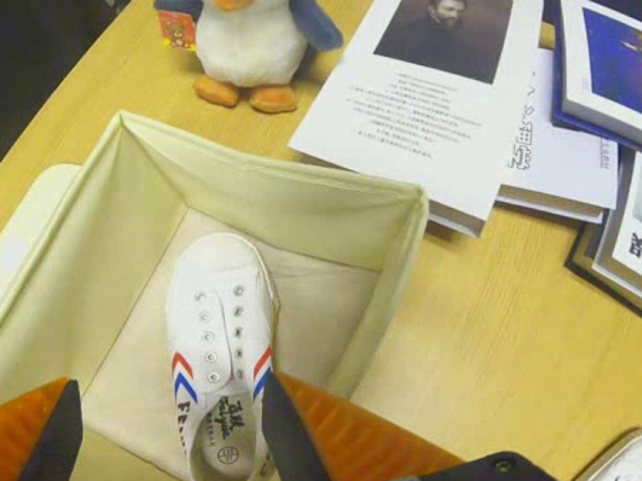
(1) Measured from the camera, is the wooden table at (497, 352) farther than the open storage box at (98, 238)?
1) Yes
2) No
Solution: 1
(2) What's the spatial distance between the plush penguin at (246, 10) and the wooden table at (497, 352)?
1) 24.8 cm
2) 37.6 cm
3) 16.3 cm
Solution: 2
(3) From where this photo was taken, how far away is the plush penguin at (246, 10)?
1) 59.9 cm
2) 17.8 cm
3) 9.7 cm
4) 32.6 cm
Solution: 4
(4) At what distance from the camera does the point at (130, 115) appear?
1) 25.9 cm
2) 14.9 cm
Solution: 1
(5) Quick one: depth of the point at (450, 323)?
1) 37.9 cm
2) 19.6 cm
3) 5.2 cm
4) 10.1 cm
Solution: 1
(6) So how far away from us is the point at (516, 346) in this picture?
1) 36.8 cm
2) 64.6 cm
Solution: 1
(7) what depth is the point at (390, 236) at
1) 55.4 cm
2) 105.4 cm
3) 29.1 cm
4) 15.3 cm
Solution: 3
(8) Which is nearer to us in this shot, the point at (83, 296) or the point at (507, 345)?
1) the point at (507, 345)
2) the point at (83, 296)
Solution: 2
